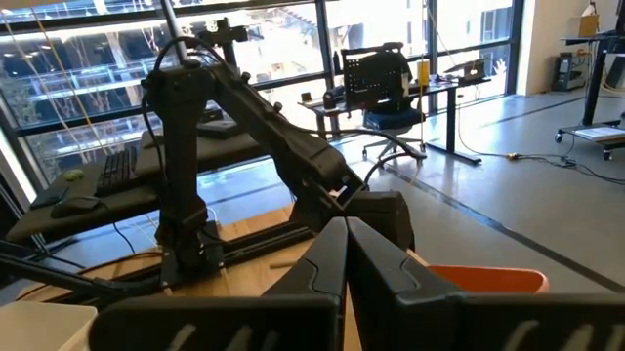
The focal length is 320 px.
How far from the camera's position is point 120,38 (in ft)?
9.867

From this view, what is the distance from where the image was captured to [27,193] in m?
2.830

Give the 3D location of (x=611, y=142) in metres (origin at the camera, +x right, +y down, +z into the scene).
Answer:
(2.555, -0.285, 2.732)

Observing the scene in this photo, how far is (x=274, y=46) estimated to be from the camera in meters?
3.525

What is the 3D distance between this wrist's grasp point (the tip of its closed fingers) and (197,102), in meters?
0.414

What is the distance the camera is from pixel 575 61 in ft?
15.926

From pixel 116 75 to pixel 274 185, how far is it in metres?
1.890

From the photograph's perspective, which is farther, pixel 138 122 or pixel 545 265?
pixel 138 122

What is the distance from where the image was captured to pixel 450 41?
4463mm

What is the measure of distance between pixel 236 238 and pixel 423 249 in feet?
5.125

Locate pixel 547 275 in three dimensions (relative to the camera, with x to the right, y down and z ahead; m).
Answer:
(1.203, 0.527, 1.648)

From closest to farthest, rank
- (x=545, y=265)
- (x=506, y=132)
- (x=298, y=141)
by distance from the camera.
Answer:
(x=298, y=141) < (x=545, y=265) < (x=506, y=132)

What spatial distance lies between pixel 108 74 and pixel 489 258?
3.582m

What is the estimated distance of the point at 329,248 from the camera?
0.260 feet

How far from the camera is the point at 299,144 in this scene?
0.417m

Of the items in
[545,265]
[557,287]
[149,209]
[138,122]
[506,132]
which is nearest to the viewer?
[149,209]

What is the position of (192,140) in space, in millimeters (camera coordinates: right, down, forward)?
(-204, -56, 512)

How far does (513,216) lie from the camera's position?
215.9cm

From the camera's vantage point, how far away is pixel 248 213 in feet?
8.789

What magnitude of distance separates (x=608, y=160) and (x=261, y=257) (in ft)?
10.975

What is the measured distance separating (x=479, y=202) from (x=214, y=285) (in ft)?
7.517

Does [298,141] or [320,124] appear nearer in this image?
[298,141]

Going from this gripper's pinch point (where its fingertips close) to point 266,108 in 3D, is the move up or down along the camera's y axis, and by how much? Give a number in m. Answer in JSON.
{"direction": "up", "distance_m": 0.108}

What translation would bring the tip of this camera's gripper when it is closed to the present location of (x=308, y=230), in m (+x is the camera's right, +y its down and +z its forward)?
(-0.034, 0.107, 0.614)

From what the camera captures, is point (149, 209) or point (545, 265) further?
point (545, 265)

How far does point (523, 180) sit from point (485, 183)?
0.303 meters

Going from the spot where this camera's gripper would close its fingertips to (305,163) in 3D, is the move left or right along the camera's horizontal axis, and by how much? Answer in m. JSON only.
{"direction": "left", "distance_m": 0.028}
